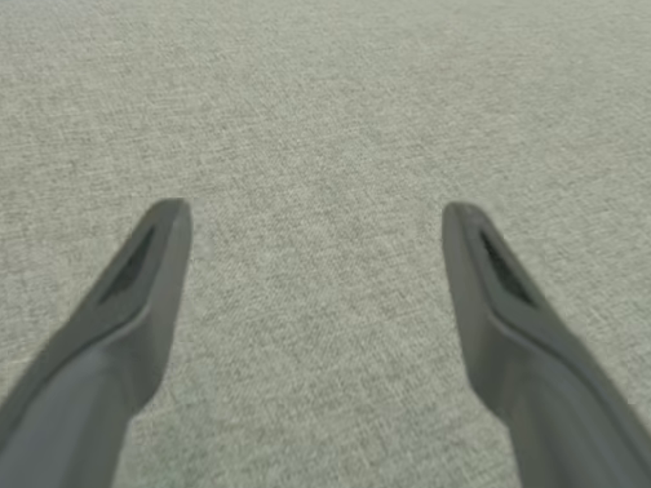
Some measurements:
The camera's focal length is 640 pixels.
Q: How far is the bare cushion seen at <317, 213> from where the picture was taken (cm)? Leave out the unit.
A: 18.0
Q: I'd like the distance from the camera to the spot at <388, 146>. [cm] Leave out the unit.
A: 21.1
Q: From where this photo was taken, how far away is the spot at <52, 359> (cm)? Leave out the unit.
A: 7.3
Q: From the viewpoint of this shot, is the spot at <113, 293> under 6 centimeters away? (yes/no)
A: No
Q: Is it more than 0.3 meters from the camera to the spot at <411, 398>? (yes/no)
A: No
